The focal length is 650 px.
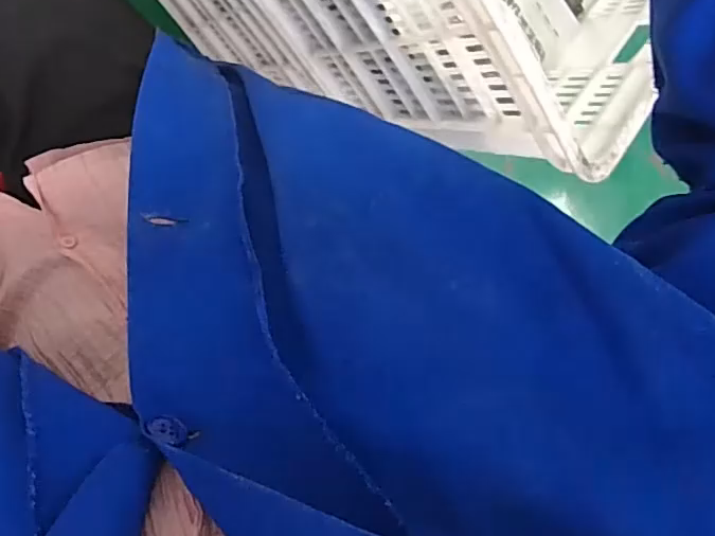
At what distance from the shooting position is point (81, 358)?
0.364 m

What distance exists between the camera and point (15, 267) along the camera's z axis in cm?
44.4

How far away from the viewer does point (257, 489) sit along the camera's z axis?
216 millimetres

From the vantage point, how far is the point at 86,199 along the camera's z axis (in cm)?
40.3

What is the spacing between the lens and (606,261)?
286mm
